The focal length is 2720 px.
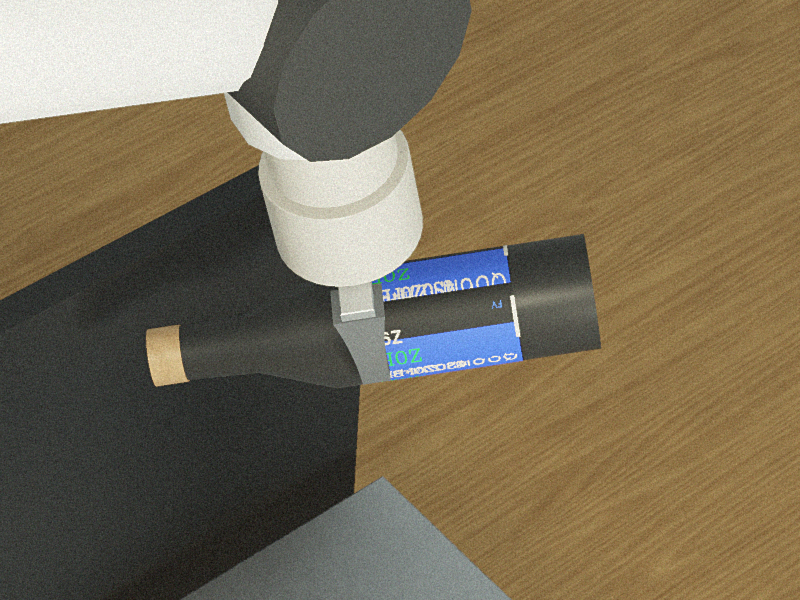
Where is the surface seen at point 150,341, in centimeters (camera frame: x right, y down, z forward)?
(-12.9, 2.1, 140.4)

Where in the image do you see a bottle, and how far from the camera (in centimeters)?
[419, 320], 137.9 centimeters

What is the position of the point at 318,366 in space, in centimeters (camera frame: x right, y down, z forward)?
(-4.2, 3.4, 139.0)

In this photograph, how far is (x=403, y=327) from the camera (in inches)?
54.31

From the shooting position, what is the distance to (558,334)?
1.382 meters

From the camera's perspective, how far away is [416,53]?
1209 millimetres

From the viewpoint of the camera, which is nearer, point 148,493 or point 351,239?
point 351,239

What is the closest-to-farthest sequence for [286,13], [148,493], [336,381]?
[286,13] → [336,381] → [148,493]

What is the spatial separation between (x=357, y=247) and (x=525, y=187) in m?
1.498

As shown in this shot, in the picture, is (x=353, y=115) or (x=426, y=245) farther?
(x=426, y=245)

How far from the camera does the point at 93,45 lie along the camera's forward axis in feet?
3.565

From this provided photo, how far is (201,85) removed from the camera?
1.156m

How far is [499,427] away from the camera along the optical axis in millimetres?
2568

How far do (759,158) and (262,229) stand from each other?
1.404 metres

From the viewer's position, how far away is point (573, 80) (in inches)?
114.66

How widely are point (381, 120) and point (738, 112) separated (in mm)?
1711

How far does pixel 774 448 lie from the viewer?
2567 millimetres

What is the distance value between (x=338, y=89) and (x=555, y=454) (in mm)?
1391
